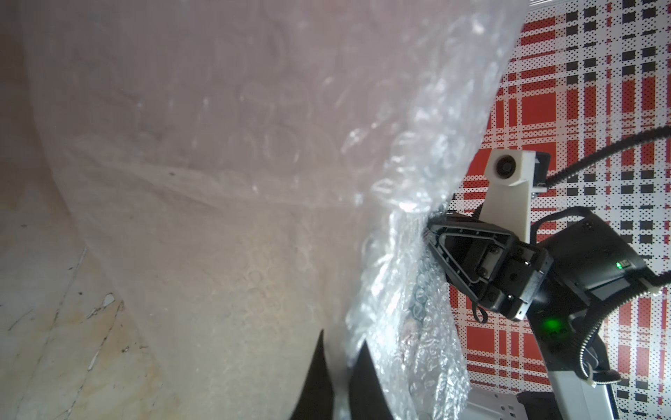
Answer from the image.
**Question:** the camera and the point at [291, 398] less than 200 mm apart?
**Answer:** yes

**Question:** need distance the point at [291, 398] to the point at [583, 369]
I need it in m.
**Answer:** 0.303 m

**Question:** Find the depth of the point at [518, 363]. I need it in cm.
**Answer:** 63.7 cm

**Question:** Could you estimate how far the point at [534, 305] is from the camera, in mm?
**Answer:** 253 mm

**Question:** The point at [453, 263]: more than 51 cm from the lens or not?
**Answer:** no

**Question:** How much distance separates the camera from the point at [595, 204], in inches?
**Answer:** 22.3 in

